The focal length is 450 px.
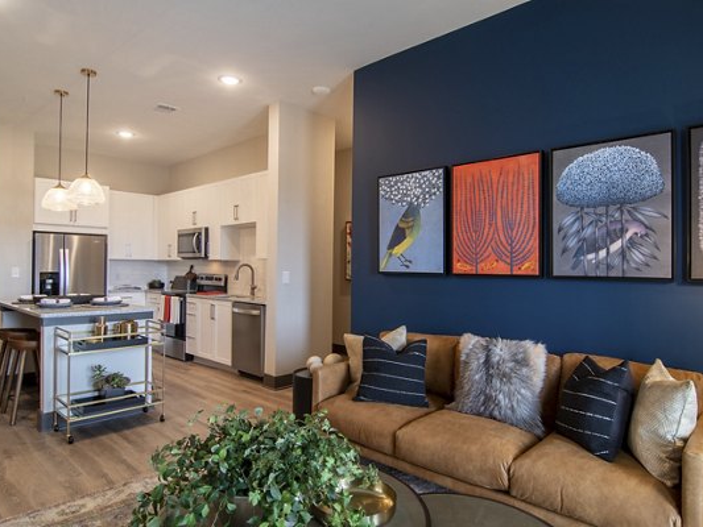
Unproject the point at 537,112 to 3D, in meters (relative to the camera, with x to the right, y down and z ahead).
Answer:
(1.24, -1.00, 2.99)

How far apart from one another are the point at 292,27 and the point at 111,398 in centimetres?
330

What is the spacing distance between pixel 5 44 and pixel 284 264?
2.98 m

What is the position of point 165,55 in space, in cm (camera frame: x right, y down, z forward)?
(-158, -176, 388)

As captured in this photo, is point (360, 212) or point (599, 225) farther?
point (360, 212)

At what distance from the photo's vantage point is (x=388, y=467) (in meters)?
2.67

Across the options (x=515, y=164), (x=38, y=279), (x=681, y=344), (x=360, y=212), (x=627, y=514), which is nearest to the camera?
(x=627, y=514)

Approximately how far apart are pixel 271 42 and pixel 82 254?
460 centimetres

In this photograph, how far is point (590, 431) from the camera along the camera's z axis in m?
2.10

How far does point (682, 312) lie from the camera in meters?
2.40

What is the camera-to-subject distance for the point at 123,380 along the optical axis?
3.93m

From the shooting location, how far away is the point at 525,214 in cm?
298

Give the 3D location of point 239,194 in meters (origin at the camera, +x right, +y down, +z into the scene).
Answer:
(-1.42, -0.88, 5.79)

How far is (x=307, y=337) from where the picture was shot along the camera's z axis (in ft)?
17.0

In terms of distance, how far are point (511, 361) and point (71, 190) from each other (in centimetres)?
403

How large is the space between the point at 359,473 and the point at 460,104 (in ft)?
9.46

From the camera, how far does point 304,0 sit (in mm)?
3059

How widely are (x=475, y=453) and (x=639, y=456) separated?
710 mm

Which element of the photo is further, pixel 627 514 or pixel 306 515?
pixel 627 514

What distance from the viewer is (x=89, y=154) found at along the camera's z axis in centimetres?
727

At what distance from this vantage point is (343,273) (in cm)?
670

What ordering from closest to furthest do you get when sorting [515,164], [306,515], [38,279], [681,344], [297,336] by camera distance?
[306,515] → [681,344] → [515,164] → [297,336] → [38,279]

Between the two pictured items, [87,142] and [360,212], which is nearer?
[360,212]
